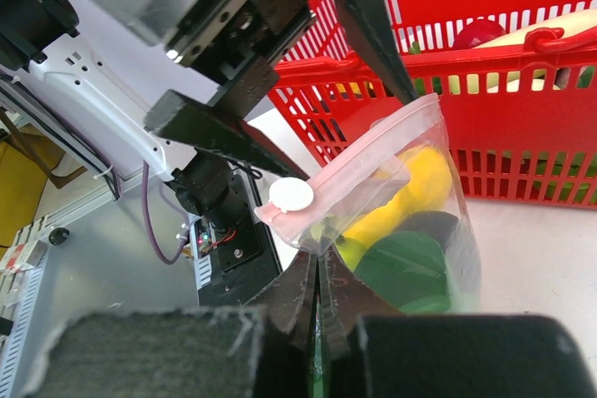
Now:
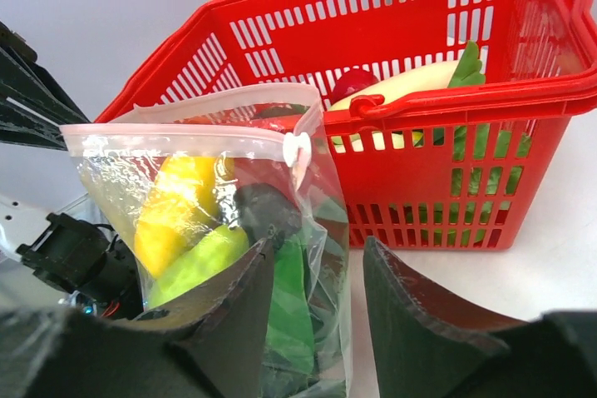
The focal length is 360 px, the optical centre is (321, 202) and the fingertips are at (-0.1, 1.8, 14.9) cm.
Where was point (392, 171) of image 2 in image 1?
[540, 114]
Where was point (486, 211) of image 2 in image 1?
out of view
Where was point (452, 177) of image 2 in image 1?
out of view
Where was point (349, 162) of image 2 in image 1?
[497, 104]
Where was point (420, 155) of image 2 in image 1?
[580, 97]
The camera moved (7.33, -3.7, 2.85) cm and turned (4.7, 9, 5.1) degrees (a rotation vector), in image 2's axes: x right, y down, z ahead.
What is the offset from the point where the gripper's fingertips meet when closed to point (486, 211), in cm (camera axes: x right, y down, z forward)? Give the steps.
In image 1: out of view, so can't triangulate
Depth: about 35.0 cm
Right of the camera: about 16.2 cm
Down from the camera: about 0.9 cm
From the fingertips = (right, down, depth) - fingertips = (16.2, 0.9, 35.0) - (-0.1, 1.8, 14.9) = (16.3, -0.9, 20.1) cm
Between the fingers? no
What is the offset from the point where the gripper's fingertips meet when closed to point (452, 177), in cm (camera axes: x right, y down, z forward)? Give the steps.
In image 1: out of view, so can't triangulate
Depth: about 31.7 cm
Right of the camera = (x - centre x) * depth / focal length = (452 - 321) * 31.7 / 360 = 11.5 cm
Down from the camera = (y - centre y) * depth / focal length = (177 - 202) * 31.7 / 360 = -2.2 cm
From the fingertips = (right, down, depth) - fingertips = (11.5, -2.2, 31.7) - (-0.1, 1.8, 14.9) = (11.6, -4.0, 16.8) cm
Between the fingers? no
